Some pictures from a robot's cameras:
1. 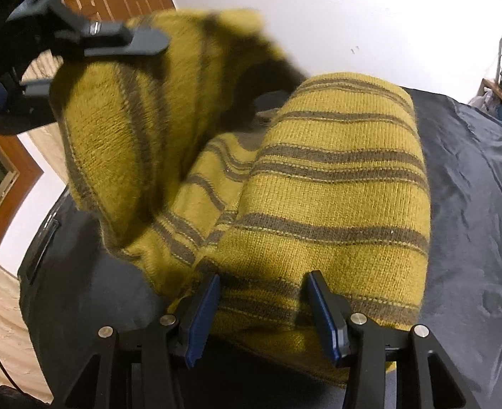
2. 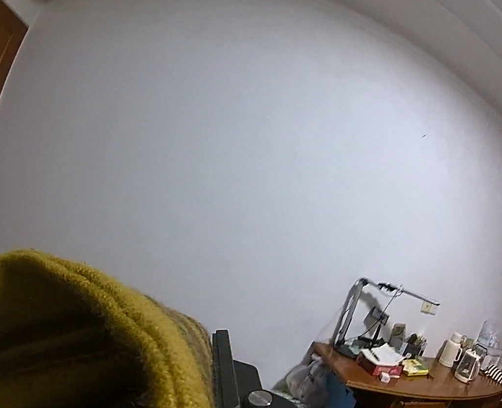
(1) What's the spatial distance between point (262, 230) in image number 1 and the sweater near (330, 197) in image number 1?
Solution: approximately 0.040 meters
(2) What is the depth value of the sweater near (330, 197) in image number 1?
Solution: approximately 0.111 meters
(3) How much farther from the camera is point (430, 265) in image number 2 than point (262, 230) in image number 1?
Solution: 1.570 meters
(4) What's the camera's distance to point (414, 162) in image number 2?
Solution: approximately 1.641 meters
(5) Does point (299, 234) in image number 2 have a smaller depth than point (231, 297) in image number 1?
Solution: nope
